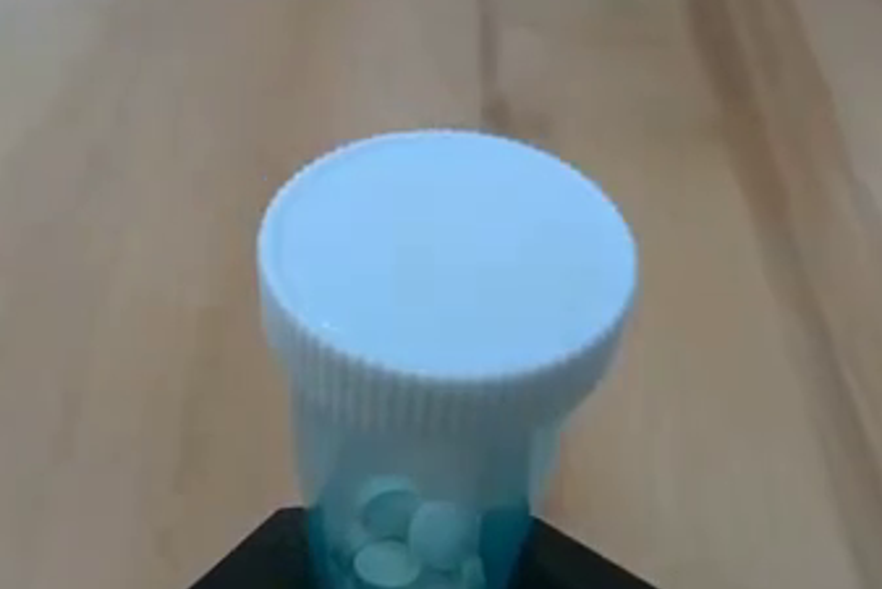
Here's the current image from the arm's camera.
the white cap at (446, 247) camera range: 6.4 centimeters
